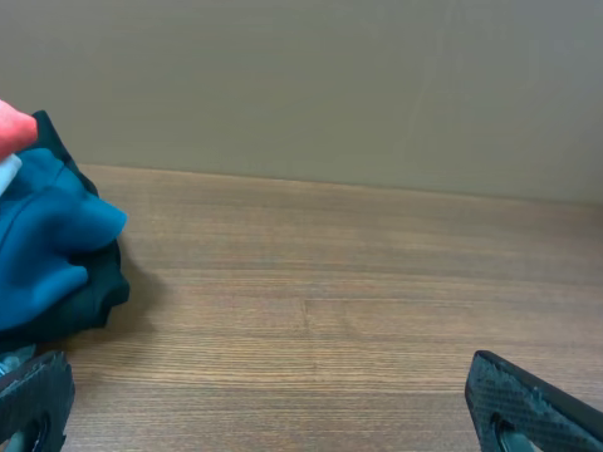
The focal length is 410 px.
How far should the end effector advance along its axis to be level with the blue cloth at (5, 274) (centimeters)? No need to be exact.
13

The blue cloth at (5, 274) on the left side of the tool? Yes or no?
Yes

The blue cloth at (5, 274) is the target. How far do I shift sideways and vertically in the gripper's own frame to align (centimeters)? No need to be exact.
left by 15, down by 5

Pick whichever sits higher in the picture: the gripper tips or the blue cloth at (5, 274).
The blue cloth at (5, 274)

